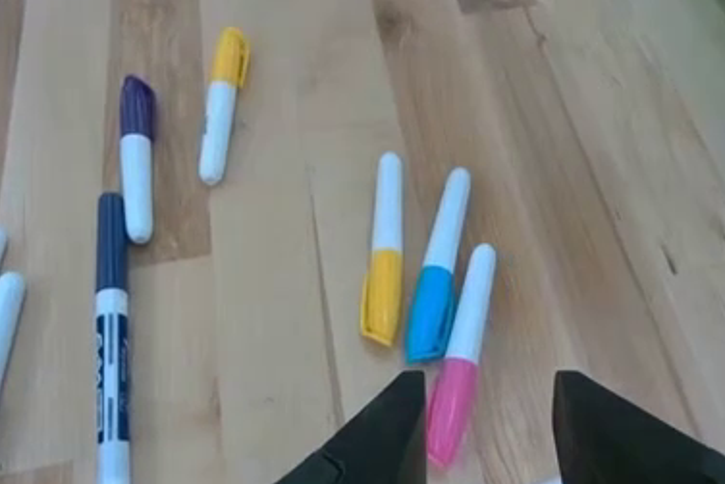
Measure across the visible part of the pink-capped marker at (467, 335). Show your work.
True size ~ 8.5 cm
Edges: (437, 464), (488, 245)
Size in pixels = sqrt((488 - 437)**2 + (464 - 245)**2) = 225 px
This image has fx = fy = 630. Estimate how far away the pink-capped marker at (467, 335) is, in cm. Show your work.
Distance = focal length * true size / size in pixels = 630 * 8.5 / 225 = 23.8 cm
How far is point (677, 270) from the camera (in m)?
0.250
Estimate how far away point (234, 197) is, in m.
0.268
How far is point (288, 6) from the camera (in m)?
0.321
